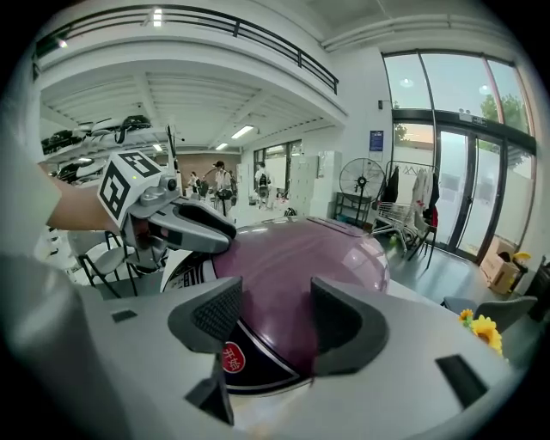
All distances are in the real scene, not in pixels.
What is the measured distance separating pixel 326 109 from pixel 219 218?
2.961 meters

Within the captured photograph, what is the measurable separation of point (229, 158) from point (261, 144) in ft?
5.184

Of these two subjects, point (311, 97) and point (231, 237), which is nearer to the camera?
point (231, 237)

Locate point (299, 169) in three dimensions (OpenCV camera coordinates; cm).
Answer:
(63.9, -128.5, 343.0)

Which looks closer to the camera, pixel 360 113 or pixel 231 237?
pixel 231 237

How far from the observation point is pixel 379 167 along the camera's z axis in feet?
6.994

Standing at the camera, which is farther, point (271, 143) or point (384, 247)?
point (271, 143)

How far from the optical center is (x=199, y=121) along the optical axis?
281.8cm

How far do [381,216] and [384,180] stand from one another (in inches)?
28.98

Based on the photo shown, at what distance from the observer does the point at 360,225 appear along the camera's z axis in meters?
2.520

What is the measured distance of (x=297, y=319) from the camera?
0.072 meters

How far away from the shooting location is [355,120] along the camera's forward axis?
2320mm

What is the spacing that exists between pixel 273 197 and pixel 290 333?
16.249 ft

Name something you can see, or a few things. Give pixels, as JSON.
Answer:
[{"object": "lid", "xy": [302, 258]}, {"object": "red button", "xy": [233, 357]}]

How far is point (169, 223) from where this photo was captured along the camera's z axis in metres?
0.127

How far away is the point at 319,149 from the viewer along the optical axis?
3.250 meters

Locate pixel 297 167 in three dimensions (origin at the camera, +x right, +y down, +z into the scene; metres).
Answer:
(0.597, -1.369, 3.456)

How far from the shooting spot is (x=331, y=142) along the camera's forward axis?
115.56 inches
